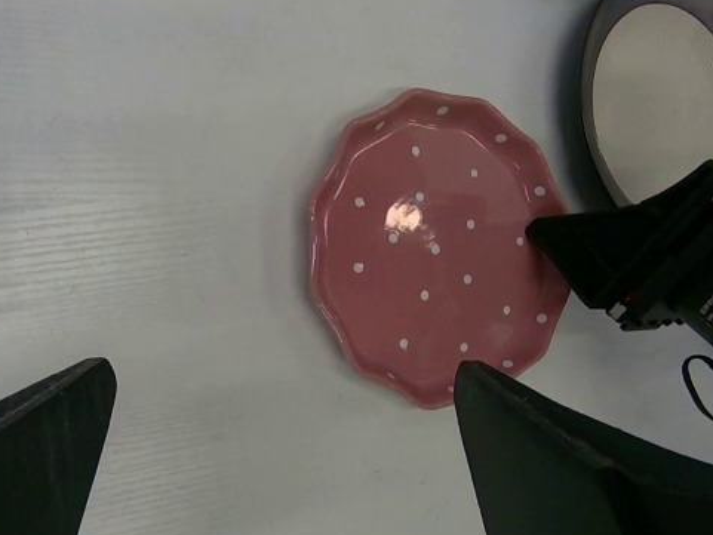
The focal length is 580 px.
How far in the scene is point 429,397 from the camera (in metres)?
0.365

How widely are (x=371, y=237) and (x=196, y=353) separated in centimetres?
12.6

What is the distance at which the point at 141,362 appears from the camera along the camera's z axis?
296mm

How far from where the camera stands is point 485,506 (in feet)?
0.417

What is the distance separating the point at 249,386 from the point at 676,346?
0.358m

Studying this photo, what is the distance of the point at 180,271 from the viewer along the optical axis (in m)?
0.309

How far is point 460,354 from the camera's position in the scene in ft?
1.252

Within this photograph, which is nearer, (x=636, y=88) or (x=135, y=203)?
(x=135, y=203)

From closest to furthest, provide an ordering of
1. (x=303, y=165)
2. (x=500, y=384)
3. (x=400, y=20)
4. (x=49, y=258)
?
(x=500, y=384) < (x=49, y=258) < (x=303, y=165) < (x=400, y=20)

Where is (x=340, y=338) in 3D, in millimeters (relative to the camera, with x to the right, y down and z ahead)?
(-10, 42, 340)

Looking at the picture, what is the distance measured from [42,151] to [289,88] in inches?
5.61

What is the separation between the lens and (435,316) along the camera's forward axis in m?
0.376

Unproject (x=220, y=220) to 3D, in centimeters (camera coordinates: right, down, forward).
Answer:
(-7.6, -2.6, 32.1)

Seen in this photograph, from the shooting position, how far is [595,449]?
0.287ft

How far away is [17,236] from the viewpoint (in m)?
0.273

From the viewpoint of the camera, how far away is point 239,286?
0.323 metres

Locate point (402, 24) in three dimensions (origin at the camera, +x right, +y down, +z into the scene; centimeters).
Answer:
(2.9, -15.6, 38.4)

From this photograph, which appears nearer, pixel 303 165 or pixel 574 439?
pixel 574 439

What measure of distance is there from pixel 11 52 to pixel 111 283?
124 mm

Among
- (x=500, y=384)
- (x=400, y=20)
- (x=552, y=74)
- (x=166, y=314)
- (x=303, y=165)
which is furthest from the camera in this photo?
(x=552, y=74)

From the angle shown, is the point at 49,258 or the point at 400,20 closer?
the point at 49,258

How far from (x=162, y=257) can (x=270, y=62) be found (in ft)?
0.428

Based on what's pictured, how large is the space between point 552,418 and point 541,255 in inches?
12.70
